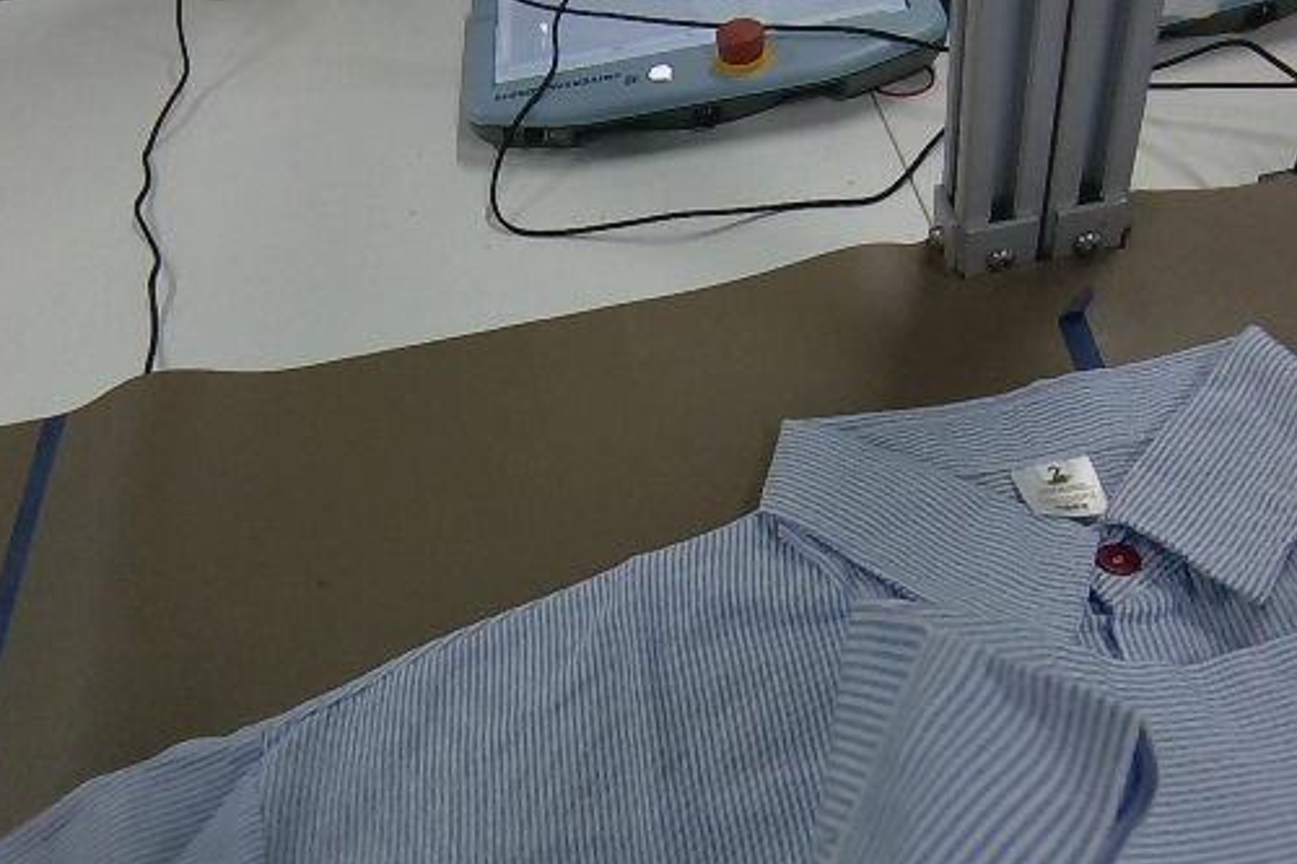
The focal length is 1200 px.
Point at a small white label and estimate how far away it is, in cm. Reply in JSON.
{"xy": [1062, 489], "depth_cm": 38.7}
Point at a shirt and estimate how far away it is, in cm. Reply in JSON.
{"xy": [929, 826], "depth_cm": 18.2}
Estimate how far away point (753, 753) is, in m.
0.347
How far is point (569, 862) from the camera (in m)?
0.335
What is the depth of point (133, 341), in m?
0.696
